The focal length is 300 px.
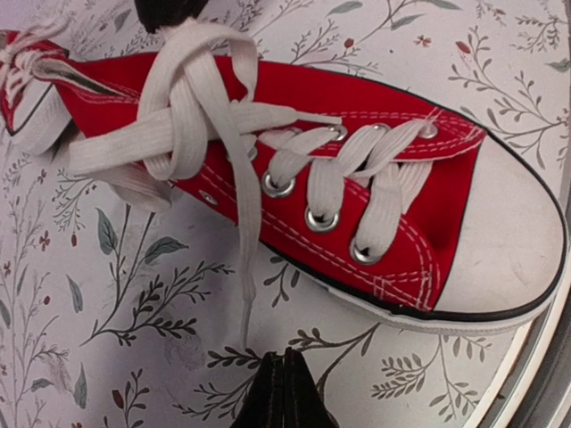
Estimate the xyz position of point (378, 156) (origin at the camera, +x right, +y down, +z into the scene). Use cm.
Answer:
(2.8, -1.6, 8.7)

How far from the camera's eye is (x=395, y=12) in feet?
0.514

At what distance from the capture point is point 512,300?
0.230ft

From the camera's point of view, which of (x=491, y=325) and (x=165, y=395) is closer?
(x=491, y=325)

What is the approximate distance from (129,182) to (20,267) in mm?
167

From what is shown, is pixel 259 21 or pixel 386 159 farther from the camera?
pixel 259 21

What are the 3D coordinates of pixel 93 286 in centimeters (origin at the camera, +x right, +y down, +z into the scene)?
(-11.0, 4.5, 15.0)

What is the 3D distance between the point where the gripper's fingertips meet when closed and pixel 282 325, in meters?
0.032

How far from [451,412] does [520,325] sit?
0.058 meters

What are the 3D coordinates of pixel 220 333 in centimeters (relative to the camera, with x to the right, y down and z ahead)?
(-2.8, 5.7, 12.9)

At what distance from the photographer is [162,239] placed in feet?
0.484

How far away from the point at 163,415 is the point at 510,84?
260mm

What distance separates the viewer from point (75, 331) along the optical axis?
0.146 meters

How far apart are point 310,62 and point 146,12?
105mm

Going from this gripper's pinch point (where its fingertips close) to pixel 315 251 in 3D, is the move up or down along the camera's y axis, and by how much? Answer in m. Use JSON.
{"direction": "up", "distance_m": 0.040}

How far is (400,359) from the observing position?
11.1 centimetres

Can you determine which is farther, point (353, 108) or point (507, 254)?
point (353, 108)

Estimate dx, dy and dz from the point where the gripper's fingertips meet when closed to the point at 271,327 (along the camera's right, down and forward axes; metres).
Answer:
(-0.005, 0.000, 0.032)

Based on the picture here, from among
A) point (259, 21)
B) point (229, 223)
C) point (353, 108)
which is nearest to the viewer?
point (353, 108)

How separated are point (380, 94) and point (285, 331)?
0.106m

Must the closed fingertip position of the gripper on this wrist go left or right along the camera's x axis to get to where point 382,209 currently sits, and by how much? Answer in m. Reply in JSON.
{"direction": "right", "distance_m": 0.026}

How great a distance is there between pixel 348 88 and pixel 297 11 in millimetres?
100

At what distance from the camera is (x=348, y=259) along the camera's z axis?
8.4cm

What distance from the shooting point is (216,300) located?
134 mm

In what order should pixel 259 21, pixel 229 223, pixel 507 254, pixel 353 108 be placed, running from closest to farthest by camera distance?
pixel 507 254 < pixel 353 108 < pixel 229 223 < pixel 259 21

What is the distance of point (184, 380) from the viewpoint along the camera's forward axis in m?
0.127

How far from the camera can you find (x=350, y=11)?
163mm
